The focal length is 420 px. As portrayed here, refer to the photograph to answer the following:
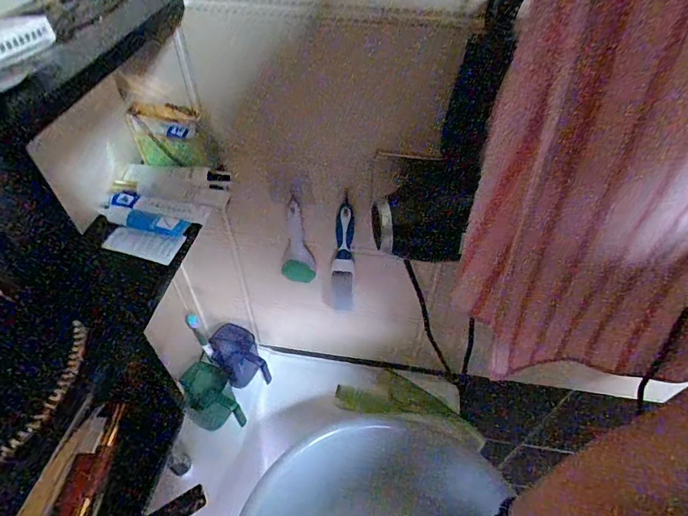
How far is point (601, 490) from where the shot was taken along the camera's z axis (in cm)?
40.3

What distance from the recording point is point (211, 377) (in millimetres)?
720

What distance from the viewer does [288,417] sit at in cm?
79.1

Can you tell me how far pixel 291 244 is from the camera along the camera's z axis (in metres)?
0.583

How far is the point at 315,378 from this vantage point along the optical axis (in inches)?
32.43

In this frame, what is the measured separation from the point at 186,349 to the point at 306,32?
0.531 m

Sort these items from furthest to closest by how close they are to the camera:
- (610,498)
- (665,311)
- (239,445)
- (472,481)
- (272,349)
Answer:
(272,349) → (239,445) → (472,481) → (610,498) → (665,311)

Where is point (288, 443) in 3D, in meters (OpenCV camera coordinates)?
(-0.104, 0.345, 0.780)

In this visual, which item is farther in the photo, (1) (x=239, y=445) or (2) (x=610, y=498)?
(1) (x=239, y=445)

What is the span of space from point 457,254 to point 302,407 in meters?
0.519

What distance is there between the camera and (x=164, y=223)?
429 millimetres

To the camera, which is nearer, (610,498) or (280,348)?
(610,498)

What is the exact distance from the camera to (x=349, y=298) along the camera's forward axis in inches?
24.95

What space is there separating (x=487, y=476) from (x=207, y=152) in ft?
2.033

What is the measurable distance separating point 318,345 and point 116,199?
46.9cm

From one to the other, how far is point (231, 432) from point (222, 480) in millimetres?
76

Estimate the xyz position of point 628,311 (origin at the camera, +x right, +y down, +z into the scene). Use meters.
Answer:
(0.238, 0.044, 0.350)

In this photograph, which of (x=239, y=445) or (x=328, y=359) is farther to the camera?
(x=328, y=359)

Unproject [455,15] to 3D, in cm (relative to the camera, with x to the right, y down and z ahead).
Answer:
(9.2, -20.1, 34.7)

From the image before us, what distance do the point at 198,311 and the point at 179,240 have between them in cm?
34.9

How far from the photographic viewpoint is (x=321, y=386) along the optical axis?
0.818m

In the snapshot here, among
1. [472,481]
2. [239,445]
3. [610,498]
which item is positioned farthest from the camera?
[239,445]

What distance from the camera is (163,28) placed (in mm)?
401
